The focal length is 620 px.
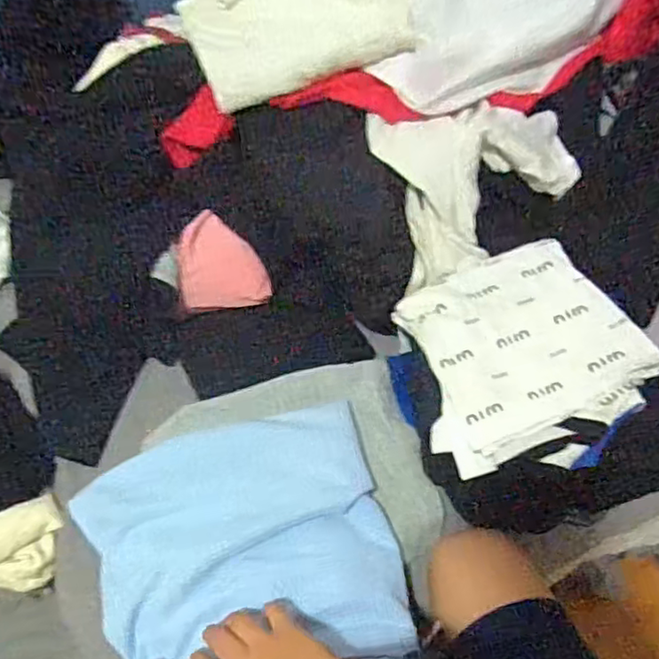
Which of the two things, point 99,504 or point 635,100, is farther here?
point 635,100

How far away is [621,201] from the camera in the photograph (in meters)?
0.662

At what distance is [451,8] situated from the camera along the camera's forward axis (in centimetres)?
68.1

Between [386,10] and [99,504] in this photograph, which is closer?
[99,504]

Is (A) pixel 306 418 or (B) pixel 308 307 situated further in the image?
(B) pixel 308 307

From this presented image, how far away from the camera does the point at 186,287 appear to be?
627mm

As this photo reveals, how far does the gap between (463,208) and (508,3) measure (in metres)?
0.198

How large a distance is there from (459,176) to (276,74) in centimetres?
20.1

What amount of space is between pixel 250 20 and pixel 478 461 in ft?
1.586

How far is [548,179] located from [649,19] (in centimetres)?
18.8

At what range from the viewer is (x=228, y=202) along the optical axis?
0.672m

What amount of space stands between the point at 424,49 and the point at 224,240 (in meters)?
0.271

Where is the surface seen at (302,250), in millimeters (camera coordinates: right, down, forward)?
(-23, -72, 669)

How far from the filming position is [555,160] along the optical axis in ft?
2.193

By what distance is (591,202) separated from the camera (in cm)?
67.2

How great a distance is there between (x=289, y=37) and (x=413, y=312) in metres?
0.300

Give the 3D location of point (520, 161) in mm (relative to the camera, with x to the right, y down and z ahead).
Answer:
(189, -153, 639)

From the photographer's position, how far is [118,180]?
0.681m

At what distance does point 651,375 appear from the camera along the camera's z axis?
0.508m

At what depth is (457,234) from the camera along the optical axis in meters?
0.654

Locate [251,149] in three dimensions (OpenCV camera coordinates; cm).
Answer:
(-7.1, -16.6, 67.8)
